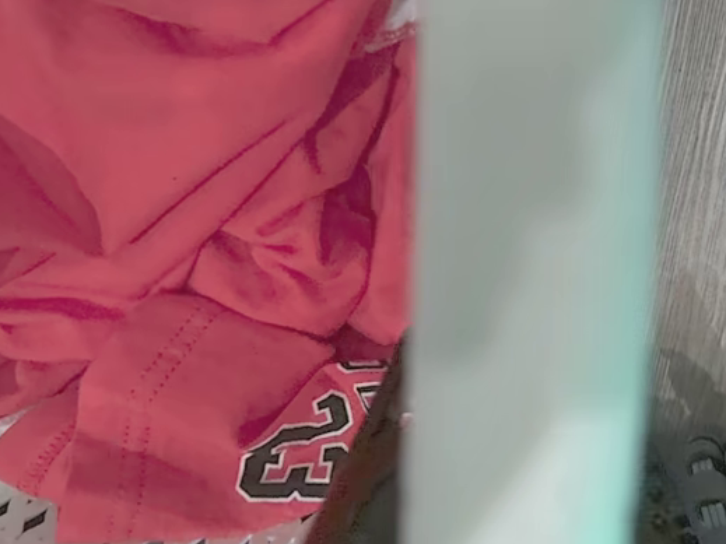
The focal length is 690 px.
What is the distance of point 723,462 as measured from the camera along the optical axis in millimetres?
395

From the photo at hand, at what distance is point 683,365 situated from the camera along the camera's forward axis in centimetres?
41.6

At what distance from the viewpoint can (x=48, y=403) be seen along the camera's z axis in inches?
8.11

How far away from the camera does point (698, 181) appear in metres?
0.374

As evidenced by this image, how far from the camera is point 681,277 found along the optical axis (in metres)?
0.397
